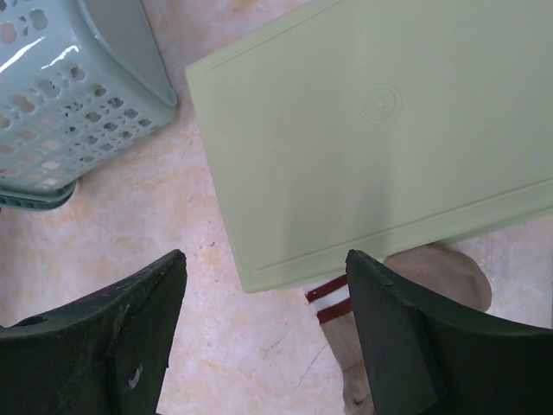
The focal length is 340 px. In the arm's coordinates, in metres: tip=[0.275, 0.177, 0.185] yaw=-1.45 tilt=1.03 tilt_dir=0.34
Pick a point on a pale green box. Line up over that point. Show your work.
Pale green box: pixel (380, 130)
Going straight down, the gripper lands at: (311, 255)
Error right in the picture ≈ 0.047 m
Error up in the picture ≈ 0.081 m
Picture right, in the arm's axes = (cos(yaw), sin(yaw)) = (cos(-1.45), sin(-1.45)) = (0.121, -0.993)
Picture up, in the arm's axes = (-sin(yaw), cos(yaw)) = (0.993, 0.121)
Move = error right · picture right + error up · picture up = 0.047 · (0.121, -0.993) + 0.081 · (0.993, 0.121) = (0.086, -0.037) m
Target = tip + move = (0.275, 0.177) + (0.086, -0.037) = (0.361, 0.140) m
Distance to move = √(0.086² + (-0.037)²) = 0.094 m
Lined up already (within 0.02 m)? 0.094 ≥ 0.02, so no
